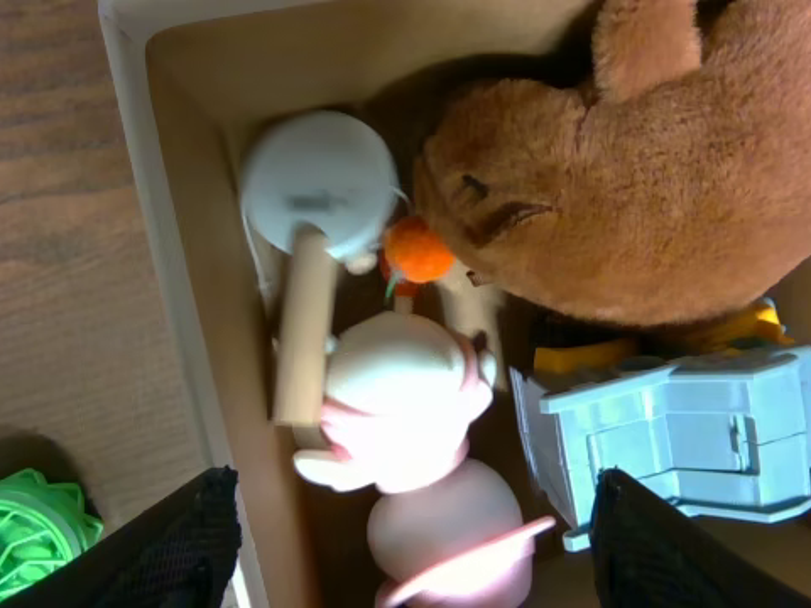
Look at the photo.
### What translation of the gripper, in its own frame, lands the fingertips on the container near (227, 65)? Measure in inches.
In the end effector's own frame, reaching the container near (227, 65) takes a move of 1.6 in to the left, 2.6 in up and 2.6 in forward.

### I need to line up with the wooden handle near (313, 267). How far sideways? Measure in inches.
Approximately 1.1 in to the left.

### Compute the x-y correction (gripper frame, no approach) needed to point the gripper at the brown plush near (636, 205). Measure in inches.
Move 2.3 in to the right and 1.4 in up.

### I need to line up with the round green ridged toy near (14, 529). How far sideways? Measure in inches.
Approximately 4.9 in to the left.

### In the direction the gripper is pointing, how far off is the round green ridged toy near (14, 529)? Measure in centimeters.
Something like 5.4 cm.

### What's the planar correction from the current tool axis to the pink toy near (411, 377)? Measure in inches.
The in-plane displacement from the gripper axis to the pink toy near (411, 377) amounts to 0.1 in to the right and 0.8 in down.

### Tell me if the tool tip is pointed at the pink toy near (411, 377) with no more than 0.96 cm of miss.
No

